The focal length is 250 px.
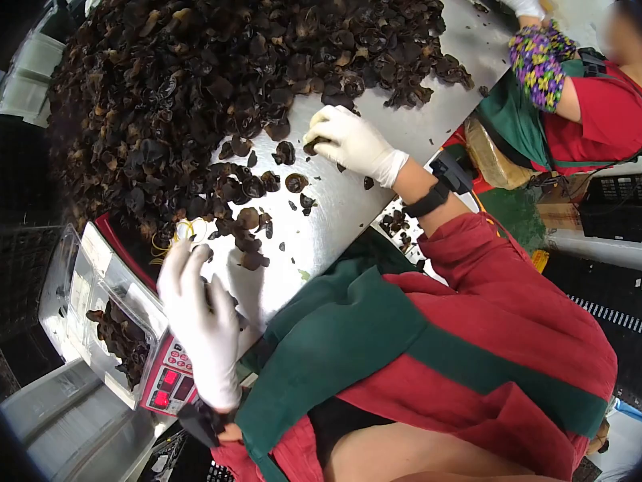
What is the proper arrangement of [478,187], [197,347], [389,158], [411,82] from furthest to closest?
1. [478,187]
2. [411,82]
3. [389,158]
4. [197,347]

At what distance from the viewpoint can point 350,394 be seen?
166mm

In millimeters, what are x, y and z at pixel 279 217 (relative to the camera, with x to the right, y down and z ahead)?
(-64, -35, 375)

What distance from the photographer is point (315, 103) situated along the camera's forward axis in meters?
0.37

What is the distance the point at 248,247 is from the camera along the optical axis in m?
0.37

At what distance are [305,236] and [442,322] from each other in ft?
0.82

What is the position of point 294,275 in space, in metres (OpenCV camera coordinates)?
(-0.041, 0.055, 0.385)

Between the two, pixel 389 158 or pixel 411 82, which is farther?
pixel 411 82

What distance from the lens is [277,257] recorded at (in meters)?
0.38

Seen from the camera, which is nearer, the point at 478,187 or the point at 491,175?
the point at 491,175

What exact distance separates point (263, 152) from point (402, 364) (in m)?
0.34

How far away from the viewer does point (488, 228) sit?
27.1cm

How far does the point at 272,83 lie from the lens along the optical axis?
0.33 meters

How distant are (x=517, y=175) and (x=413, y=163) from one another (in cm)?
61.9

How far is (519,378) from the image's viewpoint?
109mm

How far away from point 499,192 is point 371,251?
1.43m

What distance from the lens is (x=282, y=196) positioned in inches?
14.73

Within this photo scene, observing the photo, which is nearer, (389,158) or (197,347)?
(197,347)

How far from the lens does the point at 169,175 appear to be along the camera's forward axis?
32.5cm

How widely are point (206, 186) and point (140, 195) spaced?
0.380 ft

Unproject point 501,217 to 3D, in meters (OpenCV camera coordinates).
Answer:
(1.183, -0.149, 1.305)

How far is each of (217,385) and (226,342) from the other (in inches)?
2.32

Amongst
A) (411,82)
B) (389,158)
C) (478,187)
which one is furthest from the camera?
(478,187)
